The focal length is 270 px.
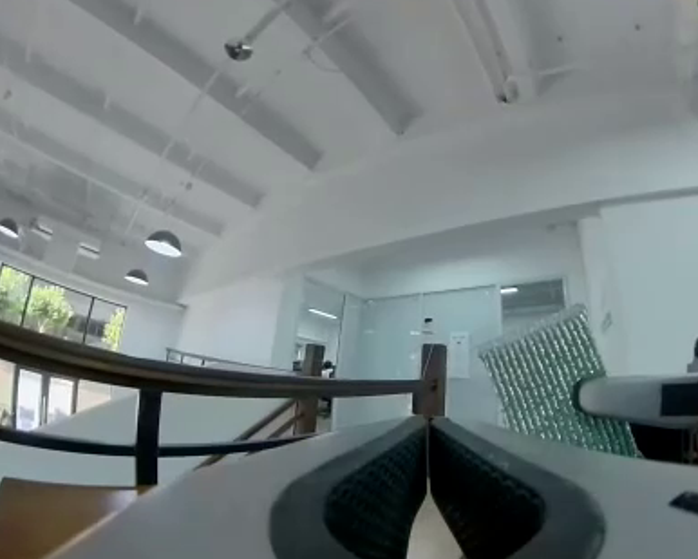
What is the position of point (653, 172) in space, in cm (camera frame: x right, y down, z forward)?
(208.5, -82.3, 110.5)

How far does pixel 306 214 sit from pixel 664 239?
3964mm

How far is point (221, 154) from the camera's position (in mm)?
4098

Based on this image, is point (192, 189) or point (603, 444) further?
point (192, 189)

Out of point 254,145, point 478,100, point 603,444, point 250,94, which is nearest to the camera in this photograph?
point 603,444

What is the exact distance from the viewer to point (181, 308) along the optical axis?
6.17 metres

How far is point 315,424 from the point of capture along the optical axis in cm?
284.7

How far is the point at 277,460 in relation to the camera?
2.81 inches

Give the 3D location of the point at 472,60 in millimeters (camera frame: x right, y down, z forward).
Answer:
(1044, -2131, 2030)

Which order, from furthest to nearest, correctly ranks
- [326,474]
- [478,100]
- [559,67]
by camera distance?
1. [478,100]
2. [559,67]
3. [326,474]

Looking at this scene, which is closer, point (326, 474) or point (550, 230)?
point (326, 474)

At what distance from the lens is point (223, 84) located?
3.02 meters

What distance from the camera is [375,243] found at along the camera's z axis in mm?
2790

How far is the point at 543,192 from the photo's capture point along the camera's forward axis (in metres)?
1.70

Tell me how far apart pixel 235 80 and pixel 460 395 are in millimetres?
5210

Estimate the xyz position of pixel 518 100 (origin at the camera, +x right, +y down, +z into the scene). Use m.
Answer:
(1.563, -1.837, 2.091)

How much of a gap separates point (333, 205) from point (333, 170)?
68.3cm

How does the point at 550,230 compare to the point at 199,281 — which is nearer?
the point at 550,230

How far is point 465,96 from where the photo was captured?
244.0 centimetres

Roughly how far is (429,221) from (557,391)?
94.78 inches

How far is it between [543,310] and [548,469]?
448.5 cm

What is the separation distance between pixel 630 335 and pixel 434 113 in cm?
298.1

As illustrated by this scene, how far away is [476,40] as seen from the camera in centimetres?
170.6
